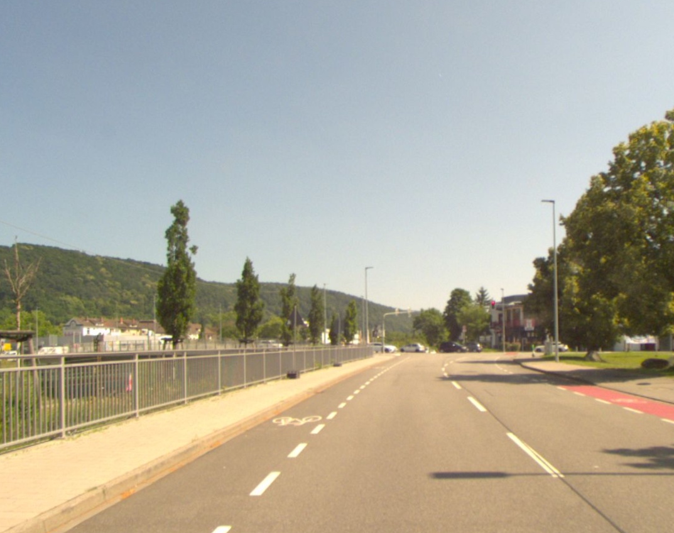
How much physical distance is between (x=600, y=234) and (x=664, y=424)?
49.1 ft

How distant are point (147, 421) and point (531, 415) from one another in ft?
26.7

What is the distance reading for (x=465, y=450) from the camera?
829 centimetres

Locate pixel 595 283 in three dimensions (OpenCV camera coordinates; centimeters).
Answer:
(1090, 75, 2344)

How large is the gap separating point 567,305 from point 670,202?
1704cm

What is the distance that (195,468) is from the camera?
7.89 meters

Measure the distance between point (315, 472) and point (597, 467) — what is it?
3.71 m

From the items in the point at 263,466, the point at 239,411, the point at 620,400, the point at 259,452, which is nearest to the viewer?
the point at 263,466

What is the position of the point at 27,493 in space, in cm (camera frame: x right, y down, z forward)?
(-333, 247, 616)

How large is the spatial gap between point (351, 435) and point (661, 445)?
5.09 m

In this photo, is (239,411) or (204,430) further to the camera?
(239,411)

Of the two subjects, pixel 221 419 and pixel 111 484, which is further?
pixel 221 419

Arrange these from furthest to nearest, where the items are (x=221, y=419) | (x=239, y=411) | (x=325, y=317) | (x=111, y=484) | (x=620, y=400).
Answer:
1. (x=325, y=317)
2. (x=620, y=400)
3. (x=239, y=411)
4. (x=221, y=419)
5. (x=111, y=484)

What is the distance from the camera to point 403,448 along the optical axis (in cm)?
870

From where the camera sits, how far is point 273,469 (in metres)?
7.51

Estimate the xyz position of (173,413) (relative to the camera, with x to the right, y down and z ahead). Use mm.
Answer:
(-3673, 3363, 12910)

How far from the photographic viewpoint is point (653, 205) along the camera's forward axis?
69.6ft

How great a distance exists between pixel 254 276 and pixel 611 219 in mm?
15090

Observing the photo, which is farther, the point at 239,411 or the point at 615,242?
the point at 615,242

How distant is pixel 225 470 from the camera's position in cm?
756

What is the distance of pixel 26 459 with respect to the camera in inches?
318

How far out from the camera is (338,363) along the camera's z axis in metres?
35.3

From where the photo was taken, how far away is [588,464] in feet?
23.0
